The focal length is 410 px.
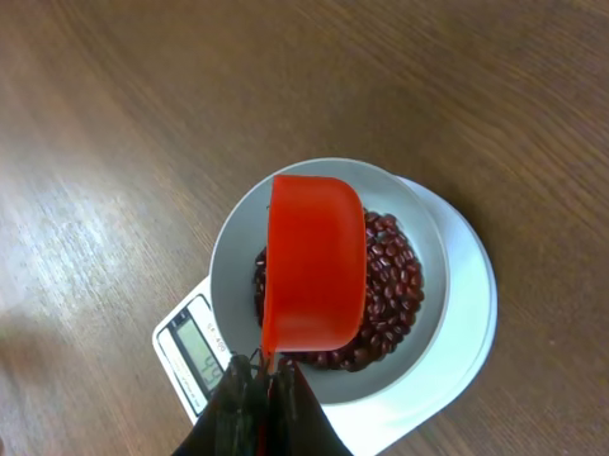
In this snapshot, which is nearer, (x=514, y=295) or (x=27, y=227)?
(x=514, y=295)

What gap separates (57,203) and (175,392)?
8.98 inches

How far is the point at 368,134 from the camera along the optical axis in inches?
11.86

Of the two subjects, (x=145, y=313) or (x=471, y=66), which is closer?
(x=471, y=66)

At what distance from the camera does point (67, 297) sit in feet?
1.186

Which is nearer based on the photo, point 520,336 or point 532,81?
point 520,336

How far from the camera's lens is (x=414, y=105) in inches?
11.63

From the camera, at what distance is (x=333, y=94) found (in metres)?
0.318

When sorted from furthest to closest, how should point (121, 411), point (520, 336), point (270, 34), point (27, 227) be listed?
point (27, 227) > point (270, 34) > point (121, 411) > point (520, 336)

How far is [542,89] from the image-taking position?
271 millimetres

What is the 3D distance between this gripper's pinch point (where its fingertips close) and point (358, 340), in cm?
13.6

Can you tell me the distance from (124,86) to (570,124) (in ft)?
1.225

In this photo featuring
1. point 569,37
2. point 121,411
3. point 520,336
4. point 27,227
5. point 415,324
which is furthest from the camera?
point 27,227

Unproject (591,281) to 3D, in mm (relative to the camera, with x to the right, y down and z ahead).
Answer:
(158, 30, 240)

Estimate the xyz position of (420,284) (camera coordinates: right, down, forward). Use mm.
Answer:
(60, 30, 222)

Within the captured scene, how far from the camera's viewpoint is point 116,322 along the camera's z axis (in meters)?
0.338

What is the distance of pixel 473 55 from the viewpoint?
29.0 centimetres

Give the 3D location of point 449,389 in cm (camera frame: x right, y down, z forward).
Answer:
(7.3, 8.2, 21.5)

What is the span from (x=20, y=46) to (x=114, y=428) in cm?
45.9

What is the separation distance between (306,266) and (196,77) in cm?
32.7

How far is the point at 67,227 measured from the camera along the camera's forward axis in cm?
37.9

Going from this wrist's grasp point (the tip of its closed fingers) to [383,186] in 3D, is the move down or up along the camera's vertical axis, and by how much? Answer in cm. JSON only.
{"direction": "up", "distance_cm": 5.5}

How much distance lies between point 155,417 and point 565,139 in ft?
1.113

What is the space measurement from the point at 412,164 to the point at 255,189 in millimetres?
122

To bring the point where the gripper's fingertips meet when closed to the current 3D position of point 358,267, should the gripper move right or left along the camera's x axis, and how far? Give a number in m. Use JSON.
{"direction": "right", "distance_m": 0.020}

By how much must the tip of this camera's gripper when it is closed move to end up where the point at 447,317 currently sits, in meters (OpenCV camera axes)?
(0.081, 0.012, 0.124)

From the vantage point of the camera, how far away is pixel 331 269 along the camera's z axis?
3.66 inches
